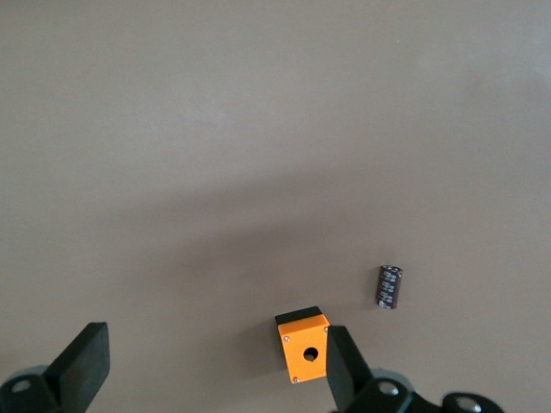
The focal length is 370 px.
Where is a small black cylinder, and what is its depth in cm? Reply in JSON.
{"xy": [389, 287], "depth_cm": 56.6}
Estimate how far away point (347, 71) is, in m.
0.539
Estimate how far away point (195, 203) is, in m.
0.547
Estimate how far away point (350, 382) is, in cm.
11.5
